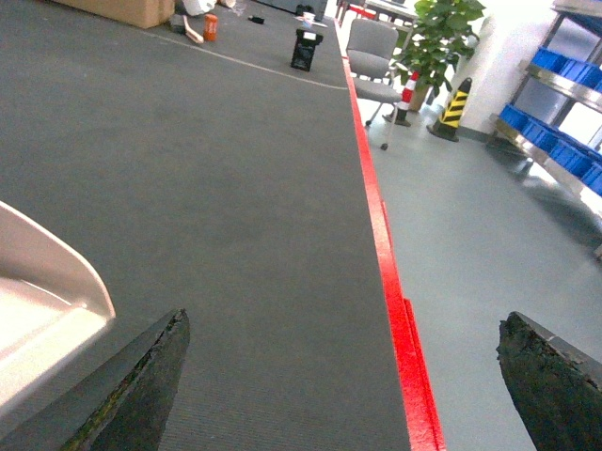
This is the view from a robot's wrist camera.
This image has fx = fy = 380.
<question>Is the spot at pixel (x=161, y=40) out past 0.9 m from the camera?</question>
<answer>Yes</answer>
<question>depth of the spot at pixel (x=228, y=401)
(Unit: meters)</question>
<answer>0.336 m</answer>
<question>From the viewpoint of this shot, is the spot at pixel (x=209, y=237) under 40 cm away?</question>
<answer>No</answer>
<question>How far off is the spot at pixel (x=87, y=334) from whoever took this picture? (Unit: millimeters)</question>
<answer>211 mm</answer>
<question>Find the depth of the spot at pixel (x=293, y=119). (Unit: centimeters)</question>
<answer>97.1 cm</answer>
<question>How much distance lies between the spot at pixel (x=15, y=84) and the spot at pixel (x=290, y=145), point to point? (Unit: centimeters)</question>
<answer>55.1 cm</answer>
